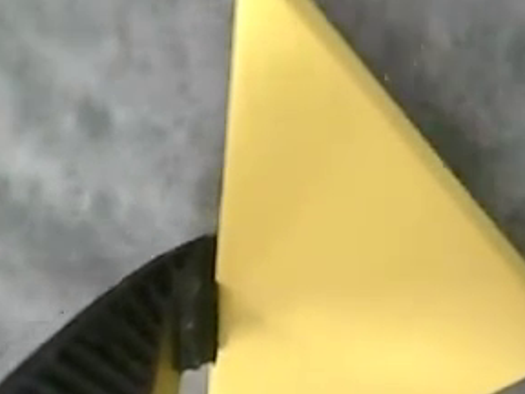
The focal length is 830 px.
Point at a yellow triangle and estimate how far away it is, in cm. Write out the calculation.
Pixel: (380, 307)
Opposite edges: (220, 235), (518, 256)
Size in pixels = sqrt((518 - 220)^2 + (256 - 235)^2) = 299 px
Physical size: about 3.9 cm
Depth = focal length * physical size / size in pixels = 830 * 3.9 / 299 = 10.8 cm
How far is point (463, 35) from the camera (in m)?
0.10
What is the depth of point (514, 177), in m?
0.11
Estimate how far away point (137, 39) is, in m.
0.11
